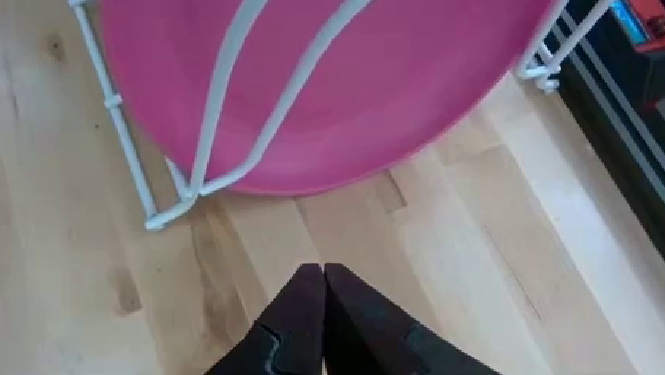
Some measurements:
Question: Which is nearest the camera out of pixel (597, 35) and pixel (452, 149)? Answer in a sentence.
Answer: Out of pixel (597, 35) and pixel (452, 149), closest to the camera is pixel (452, 149).

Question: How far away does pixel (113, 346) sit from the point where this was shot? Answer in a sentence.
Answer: The range from the camera to pixel (113, 346) is 20.4 cm.

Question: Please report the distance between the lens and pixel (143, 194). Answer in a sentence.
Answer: The camera sees pixel (143, 194) at a depth of 23.2 cm.

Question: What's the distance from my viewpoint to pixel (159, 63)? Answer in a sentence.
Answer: The image puts pixel (159, 63) at a depth of 16.7 cm.

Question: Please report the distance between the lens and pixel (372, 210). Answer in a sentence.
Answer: Looking through the camera, pixel (372, 210) is about 25.6 cm away.

